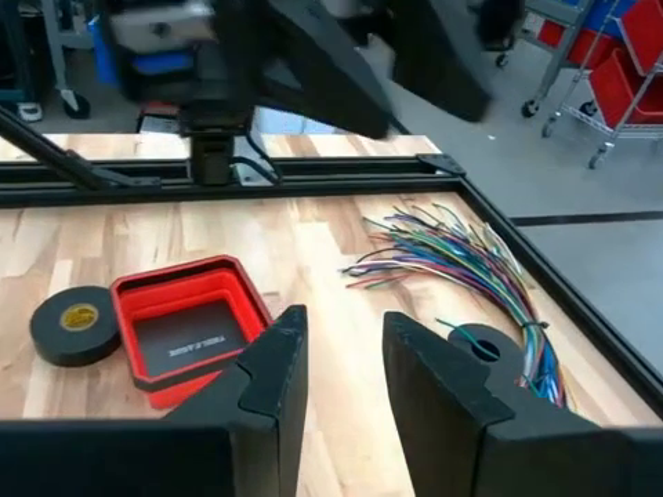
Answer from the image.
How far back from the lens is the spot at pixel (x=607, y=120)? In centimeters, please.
274.9 centimeters from the camera.
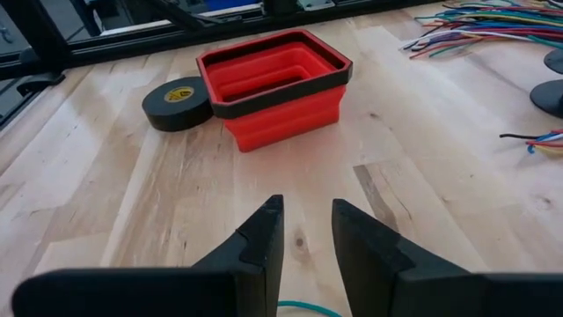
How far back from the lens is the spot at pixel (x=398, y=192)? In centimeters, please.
19.0 centimeters from the camera.
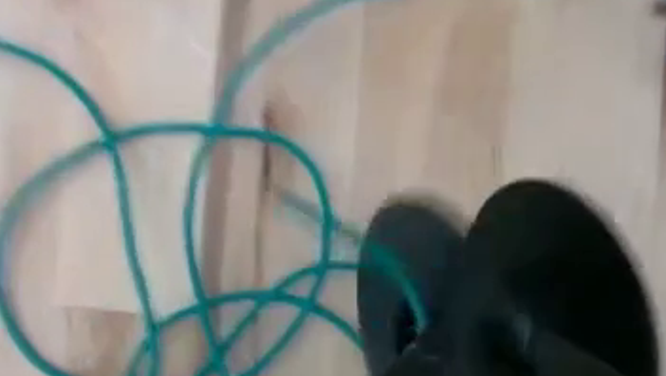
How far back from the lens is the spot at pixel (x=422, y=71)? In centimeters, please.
18.2 centimeters from the camera.
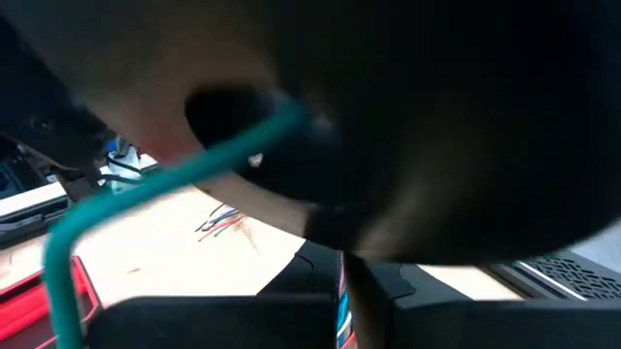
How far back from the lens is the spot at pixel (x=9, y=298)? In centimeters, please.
31.6 centimeters from the camera.
